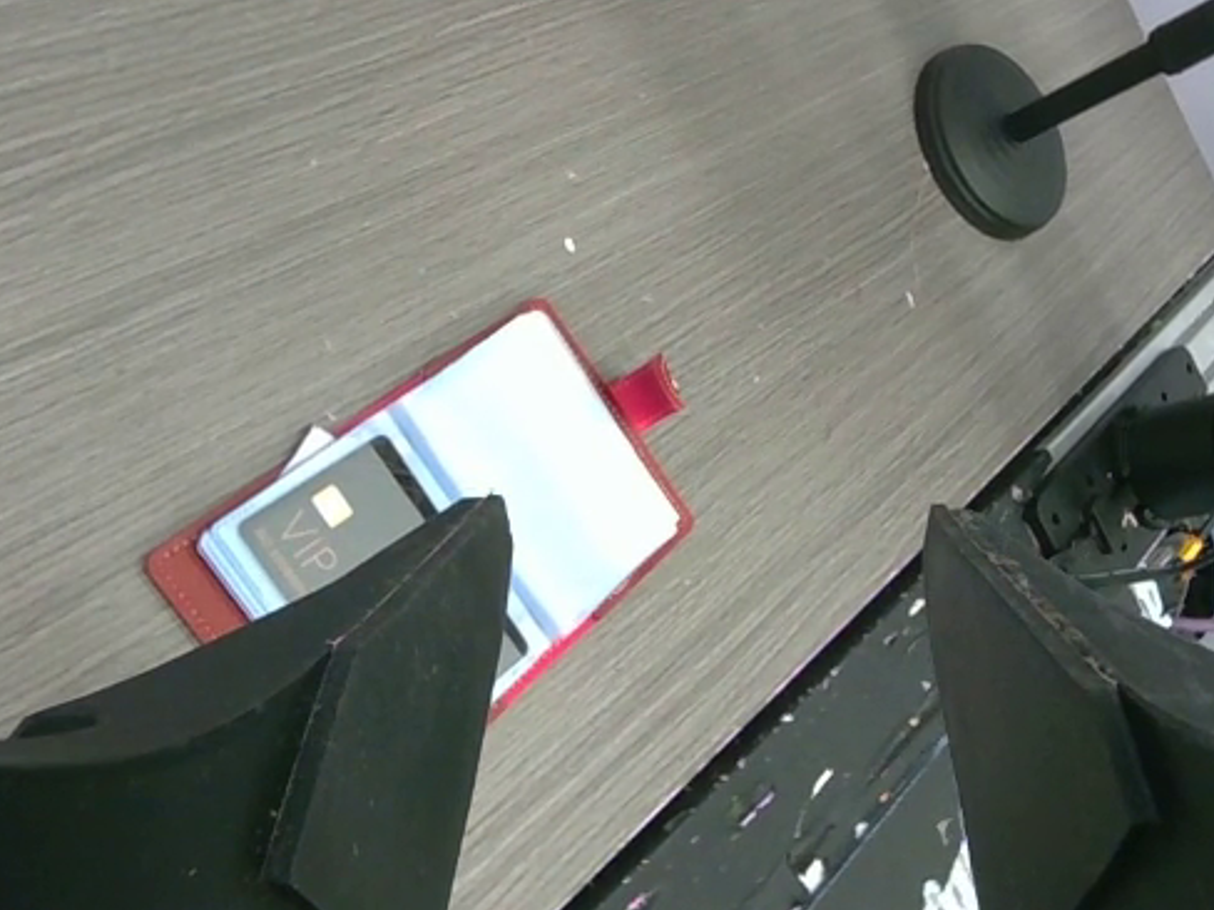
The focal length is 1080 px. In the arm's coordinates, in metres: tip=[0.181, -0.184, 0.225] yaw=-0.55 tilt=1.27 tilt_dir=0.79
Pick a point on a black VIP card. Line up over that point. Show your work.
Black VIP card: pixel (354, 510)
Going straight down, the gripper lands at: (279, 635)
Error right in the picture ≈ 0.015 m
Error up in the picture ≈ 0.037 m
Picture right, in the arm's axes = (cos(yaw), sin(yaw)) = (cos(-0.55), sin(-0.55)) = (0.853, -0.523)
Picture up, in the arm's axes = (-sin(yaw), cos(yaw)) = (0.523, 0.853)
Move = error right × picture right + error up × picture up = 0.015 × (0.853, -0.523) + 0.037 × (0.523, 0.853) = (0.032, 0.024) m
Goal = tip + move = (0.181, -0.184) + (0.032, 0.024) = (0.213, -0.160) m
Distance to move = √(0.032² + 0.024²) = 0.040 m
Lined up before the move (within 0.02 m)? 0.040 ≥ 0.02, so no
